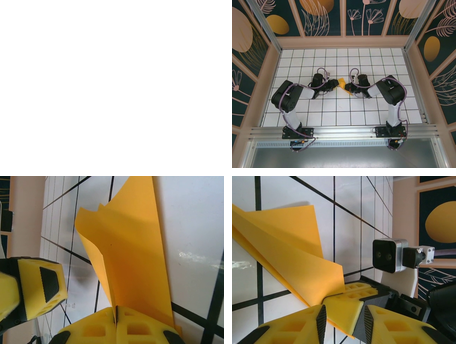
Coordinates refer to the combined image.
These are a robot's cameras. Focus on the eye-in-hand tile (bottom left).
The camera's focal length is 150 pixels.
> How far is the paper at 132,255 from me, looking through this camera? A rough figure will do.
4 inches
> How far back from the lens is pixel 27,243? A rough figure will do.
23 inches
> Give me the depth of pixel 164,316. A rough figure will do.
3 inches
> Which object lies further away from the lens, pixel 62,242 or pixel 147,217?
pixel 62,242
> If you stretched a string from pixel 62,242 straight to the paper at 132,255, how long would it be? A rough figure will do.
8 inches
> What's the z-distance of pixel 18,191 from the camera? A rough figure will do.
21 inches
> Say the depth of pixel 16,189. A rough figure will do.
21 inches
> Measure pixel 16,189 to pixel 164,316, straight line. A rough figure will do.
26 inches
